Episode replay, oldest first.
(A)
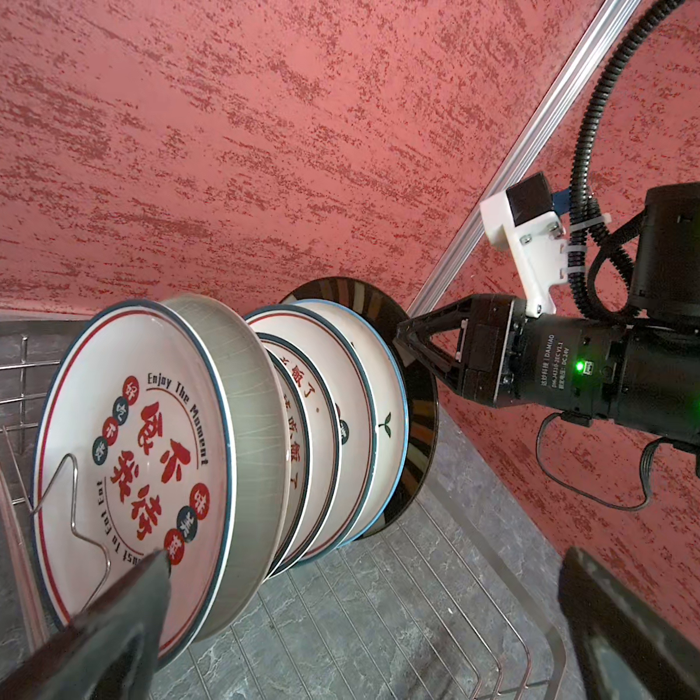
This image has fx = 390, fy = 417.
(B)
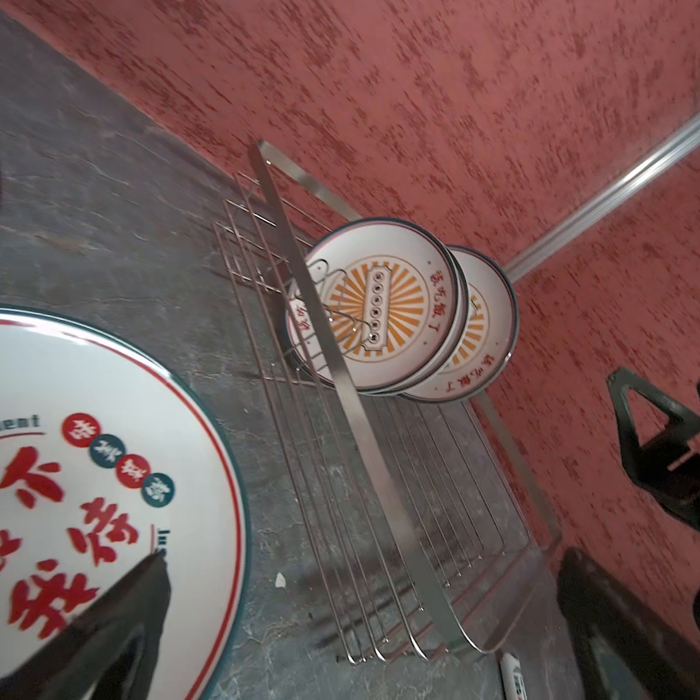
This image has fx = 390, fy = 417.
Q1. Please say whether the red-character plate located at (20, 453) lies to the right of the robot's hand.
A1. No.

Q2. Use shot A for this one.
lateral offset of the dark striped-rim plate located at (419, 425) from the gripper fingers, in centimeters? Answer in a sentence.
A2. The arm's lateral step to align the jaws with the dark striped-rim plate located at (419, 425) is 4.8 cm to the right.

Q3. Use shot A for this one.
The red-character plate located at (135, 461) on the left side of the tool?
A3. Yes.

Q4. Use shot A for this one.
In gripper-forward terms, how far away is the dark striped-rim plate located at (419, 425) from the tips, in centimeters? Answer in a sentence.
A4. Looking down the gripper's axis, the fingertips are behind the dark striped-rim plate located at (419, 425) by 19.6 cm.

